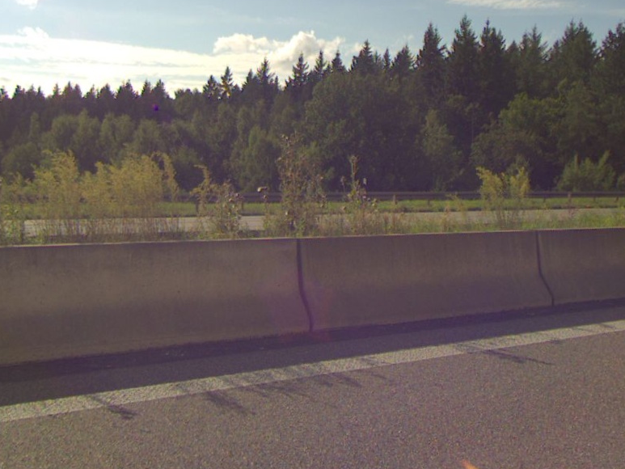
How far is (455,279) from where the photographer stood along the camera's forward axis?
9032 millimetres

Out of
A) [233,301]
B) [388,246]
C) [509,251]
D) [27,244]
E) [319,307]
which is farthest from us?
[509,251]

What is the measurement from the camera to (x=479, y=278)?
9258 millimetres

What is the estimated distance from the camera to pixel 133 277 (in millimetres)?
6734

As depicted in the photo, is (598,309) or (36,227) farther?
(598,309)

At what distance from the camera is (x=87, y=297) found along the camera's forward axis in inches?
252

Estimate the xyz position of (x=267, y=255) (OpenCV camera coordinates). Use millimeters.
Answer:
(-441, 192, 7558)

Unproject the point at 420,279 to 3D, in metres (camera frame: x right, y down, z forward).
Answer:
(1.12, 0.44, 8.79)

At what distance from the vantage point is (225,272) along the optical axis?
7308 millimetres

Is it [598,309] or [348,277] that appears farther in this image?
[598,309]

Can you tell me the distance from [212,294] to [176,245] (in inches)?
21.4

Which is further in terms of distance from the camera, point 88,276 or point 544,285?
point 544,285

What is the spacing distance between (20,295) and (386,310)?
3.73 m

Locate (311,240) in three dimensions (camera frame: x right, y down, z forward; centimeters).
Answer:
(-3, 5, 789)

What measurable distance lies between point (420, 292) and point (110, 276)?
3.48 metres

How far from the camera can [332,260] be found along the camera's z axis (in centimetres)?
804

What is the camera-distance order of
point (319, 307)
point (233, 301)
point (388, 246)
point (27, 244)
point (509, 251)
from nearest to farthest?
1. point (27, 244)
2. point (233, 301)
3. point (319, 307)
4. point (388, 246)
5. point (509, 251)

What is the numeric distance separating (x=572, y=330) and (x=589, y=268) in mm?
2961

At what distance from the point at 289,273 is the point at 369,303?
93 cm

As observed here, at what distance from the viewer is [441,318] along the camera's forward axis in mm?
8391

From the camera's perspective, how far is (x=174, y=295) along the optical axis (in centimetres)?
695

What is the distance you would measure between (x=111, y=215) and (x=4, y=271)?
1396 mm

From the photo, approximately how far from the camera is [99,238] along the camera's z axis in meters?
7.32
